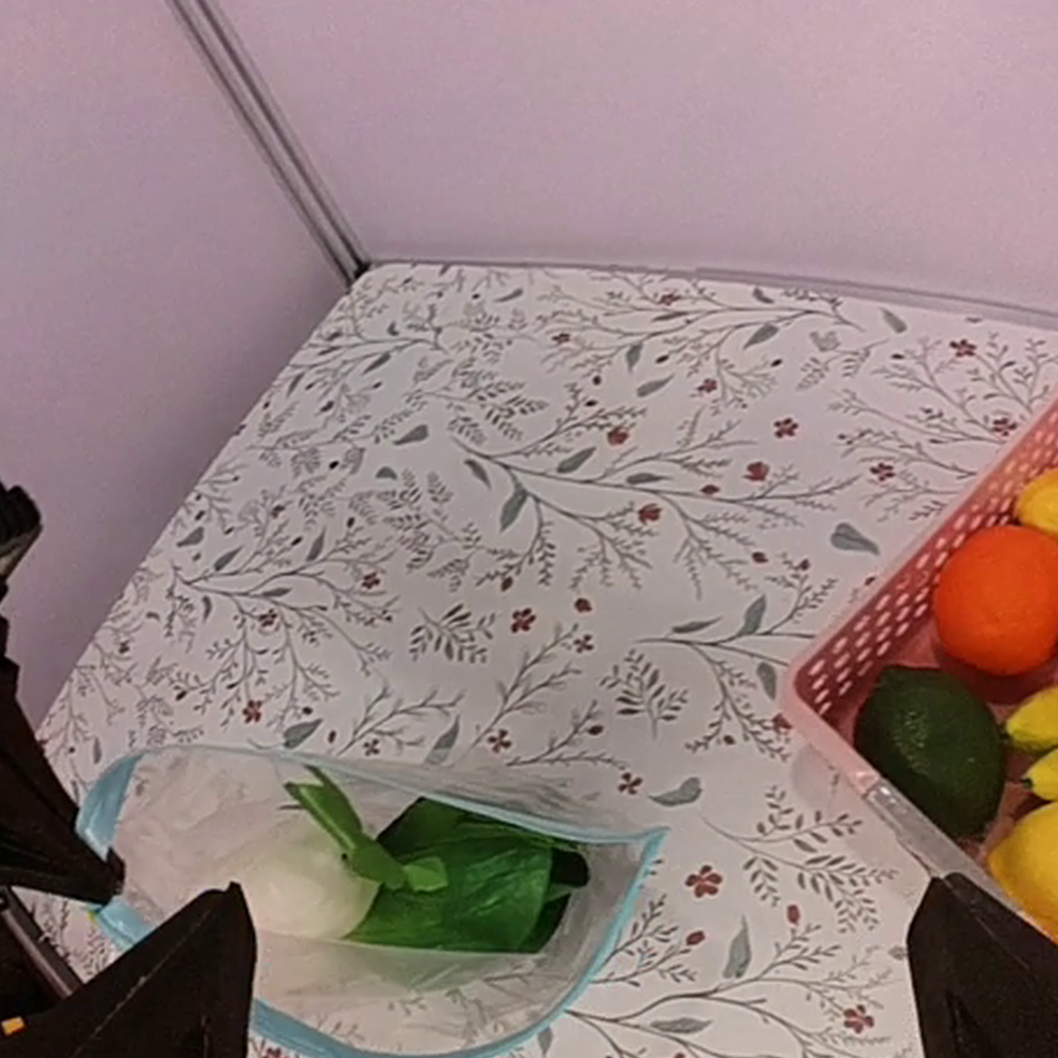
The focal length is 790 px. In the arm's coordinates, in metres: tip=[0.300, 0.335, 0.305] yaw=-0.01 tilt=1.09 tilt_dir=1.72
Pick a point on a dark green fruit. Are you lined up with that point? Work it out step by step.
Dark green fruit: at (926, 732)
Going straight down, the gripper lands at: (770, 993)
Gap right in the image ≈ 0.085 m
Gap up in the image ≈ 0.100 m
Image right, in the arm's axes = (cos(yaw), sin(yaw)) = (cos(-0.01), sin(-0.01)) = (1.000, -0.010)
Image up, in the arm's axes = (-sin(yaw), cos(yaw)) = (0.010, 1.000)
Move = gap right × image right + gap up × image up = 0.085 × (1.000, -0.010) + 0.100 × (0.010, 1.000) = (0.086, 0.099) m
New position = tip + move = (0.300, 0.335) + (0.086, 0.099) = (0.386, 0.434) m
Length of the move = √(0.086² + 0.099²) = 0.131 m
Lined up (within 0.02 m)? 0.131 ≥ 0.02, so no
